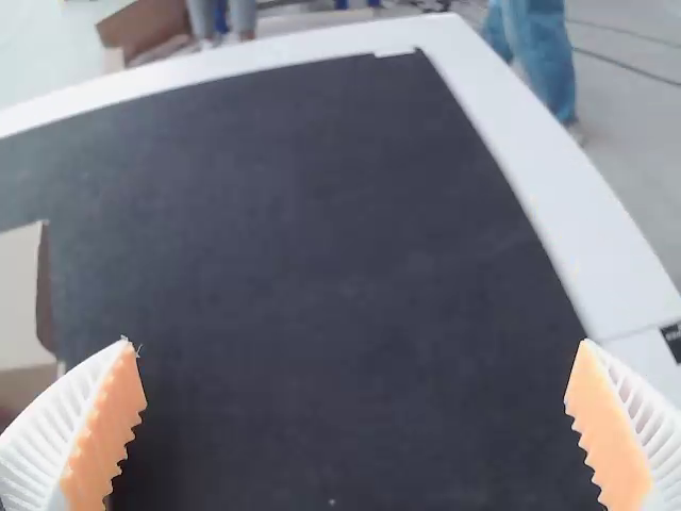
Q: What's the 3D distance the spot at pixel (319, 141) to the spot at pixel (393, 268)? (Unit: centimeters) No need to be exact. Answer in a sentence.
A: The estimated distance from the spot at pixel (393, 268) to the spot at pixel (319, 141) is 25 centimetres.
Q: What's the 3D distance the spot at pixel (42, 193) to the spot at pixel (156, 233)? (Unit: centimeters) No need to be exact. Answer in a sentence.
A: The estimated distance from the spot at pixel (156, 233) to the spot at pixel (42, 193) is 25 centimetres.
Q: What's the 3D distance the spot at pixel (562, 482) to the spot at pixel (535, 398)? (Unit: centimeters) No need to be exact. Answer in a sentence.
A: The estimated distance from the spot at pixel (535, 398) to the spot at pixel (562, 482) is 8 centimetres.
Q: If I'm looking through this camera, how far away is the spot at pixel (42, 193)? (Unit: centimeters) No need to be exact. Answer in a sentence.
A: The spot at pixel (42, 193) appears at a camera distance of 72 centimetres.
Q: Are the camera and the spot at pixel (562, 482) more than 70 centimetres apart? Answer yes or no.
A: no
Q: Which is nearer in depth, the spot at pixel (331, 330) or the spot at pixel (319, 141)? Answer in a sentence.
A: Of the two, the spot at pixel (331, 330) and the spot at pixel (319, 141), the one nearest the camera is the spot at pixel (331, 330).
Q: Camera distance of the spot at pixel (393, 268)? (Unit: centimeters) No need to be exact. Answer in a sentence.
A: The image puts the spot at pixel (393, 268) at a depth of 56 centimetres.
